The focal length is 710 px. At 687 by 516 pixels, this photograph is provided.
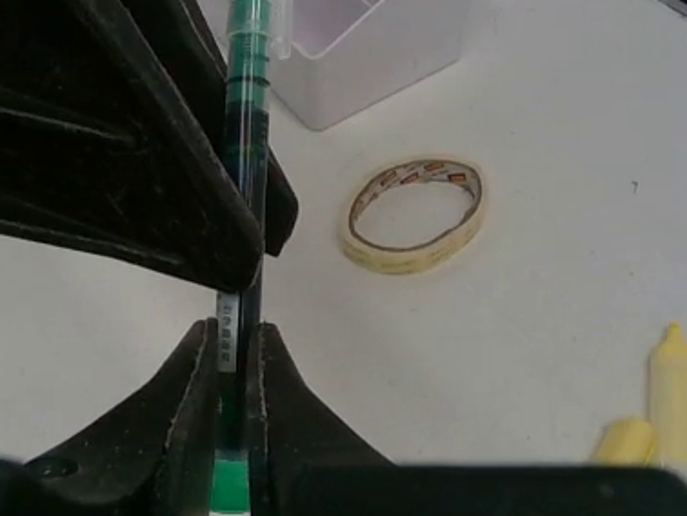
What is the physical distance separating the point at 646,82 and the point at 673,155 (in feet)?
0.24

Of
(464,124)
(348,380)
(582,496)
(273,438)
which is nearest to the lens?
(582,496)

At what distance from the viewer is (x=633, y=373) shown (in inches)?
16.43

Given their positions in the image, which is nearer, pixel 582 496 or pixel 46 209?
pixel 582 496

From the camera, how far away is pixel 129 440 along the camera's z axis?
0.270ft

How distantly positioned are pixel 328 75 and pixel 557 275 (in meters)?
0.20

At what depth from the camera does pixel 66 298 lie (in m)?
0.44

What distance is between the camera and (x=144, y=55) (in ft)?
0.42

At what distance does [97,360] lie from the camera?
0.42m

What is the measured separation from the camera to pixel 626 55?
0.57 meters

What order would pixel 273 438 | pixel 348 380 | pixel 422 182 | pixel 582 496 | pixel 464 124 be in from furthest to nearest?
1. pixel 464 124
2. pixel 422 182
3. pixel 348 380
4. pixel 273 438
5. pixel 582 496

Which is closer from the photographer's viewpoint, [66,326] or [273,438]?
[273,438]

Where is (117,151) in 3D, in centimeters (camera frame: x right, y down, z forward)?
(-4.3, -2.0, 13.1)

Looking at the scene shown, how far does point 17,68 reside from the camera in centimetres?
12.5

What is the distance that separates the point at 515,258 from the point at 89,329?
0.888ft

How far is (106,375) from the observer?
411 millimetres

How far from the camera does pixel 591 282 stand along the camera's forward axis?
1.483ft

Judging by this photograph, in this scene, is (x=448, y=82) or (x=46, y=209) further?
(x=448, y=82)

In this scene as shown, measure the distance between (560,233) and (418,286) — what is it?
0.10 metres

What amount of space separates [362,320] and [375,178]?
10.3cm

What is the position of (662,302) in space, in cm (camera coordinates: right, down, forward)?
(18.9, 2.7, 44.5)

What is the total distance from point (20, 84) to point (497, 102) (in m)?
0.46

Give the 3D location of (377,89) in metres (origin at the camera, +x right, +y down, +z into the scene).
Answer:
(0.024, -0.124, 0.530)
